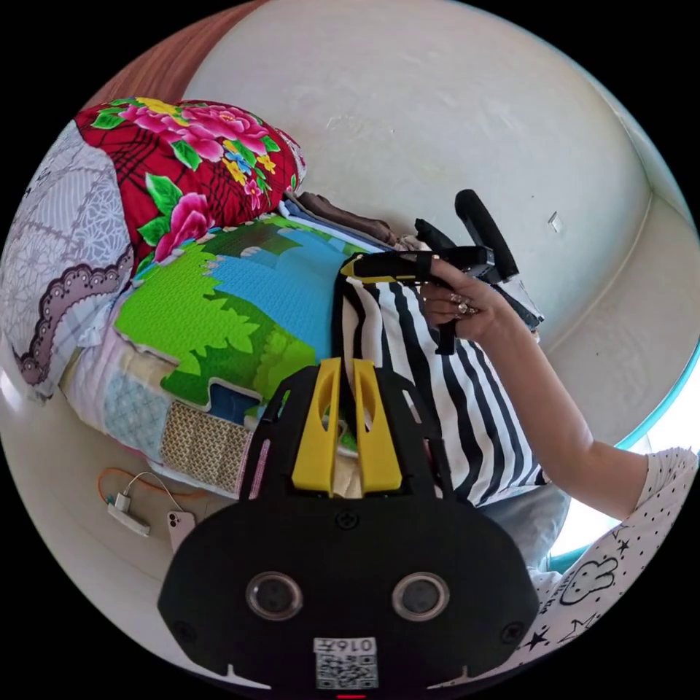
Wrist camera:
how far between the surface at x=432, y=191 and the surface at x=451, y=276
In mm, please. 1159 mm
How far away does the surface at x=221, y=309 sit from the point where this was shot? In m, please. 0.232 m
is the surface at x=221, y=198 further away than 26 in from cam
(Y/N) N
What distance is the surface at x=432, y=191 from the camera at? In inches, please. 35.4 in
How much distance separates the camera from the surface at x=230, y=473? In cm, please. 18.0 cm
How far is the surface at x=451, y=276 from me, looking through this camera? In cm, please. 20.2 cm
